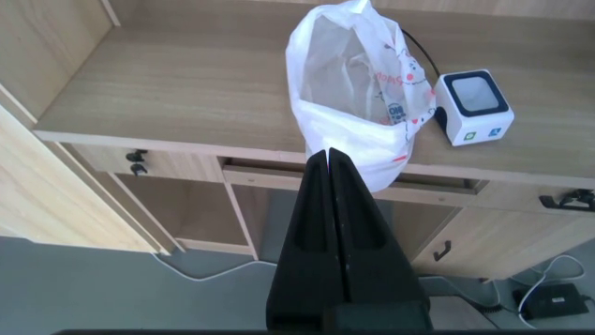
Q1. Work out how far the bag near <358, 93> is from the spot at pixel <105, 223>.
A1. about 702 mm

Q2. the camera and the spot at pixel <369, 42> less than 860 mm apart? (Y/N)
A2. Y

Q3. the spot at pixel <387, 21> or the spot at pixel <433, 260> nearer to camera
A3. the spot at pixel <387, 21>

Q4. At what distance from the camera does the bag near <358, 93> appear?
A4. about 522 mm

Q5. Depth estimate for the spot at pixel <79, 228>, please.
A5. about 816 mm

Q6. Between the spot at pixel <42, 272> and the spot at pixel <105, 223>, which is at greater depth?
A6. the spot at pixel <42, 272>

